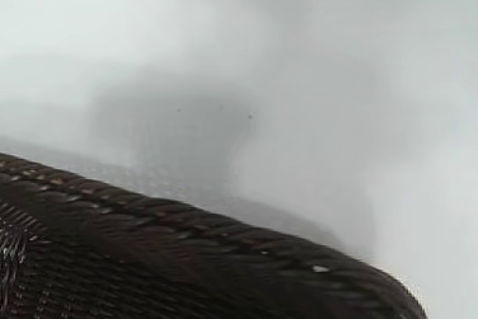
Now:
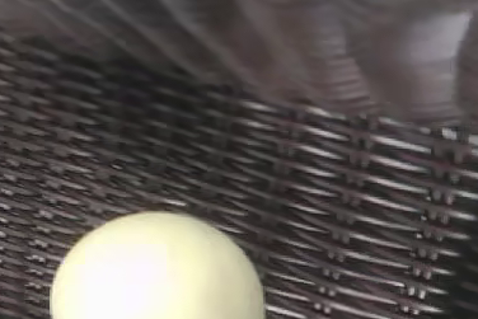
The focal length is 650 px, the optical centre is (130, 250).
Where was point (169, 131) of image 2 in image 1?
[158, 305]
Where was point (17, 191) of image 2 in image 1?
out of view
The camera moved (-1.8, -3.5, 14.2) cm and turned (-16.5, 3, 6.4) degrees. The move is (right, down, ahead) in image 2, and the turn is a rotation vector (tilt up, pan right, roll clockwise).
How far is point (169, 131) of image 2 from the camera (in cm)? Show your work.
Match in image 1: (158, 305)
Lens distortion: small
With the camera's turn undone = (158, 305) rotated by (16.5, -3, -6.4) degrees = (119, 115)
Parallax in x = 119 - 169 = -50 px
Pixels from centre = 119 - 130 = -11 px
Depth = (focal length * move right - pixels from centre * move ahead) / parallax = (650 * (-1.8) - (-11) * 14.2) / (-50) = (-1170 - (-156.2)) / (-50) = -1013.8 / (-50) = 20.3 cm
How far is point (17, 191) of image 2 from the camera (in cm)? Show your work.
Match in image 1: out of view, so can't triangulate
Depth by eye: about 23.6 cm
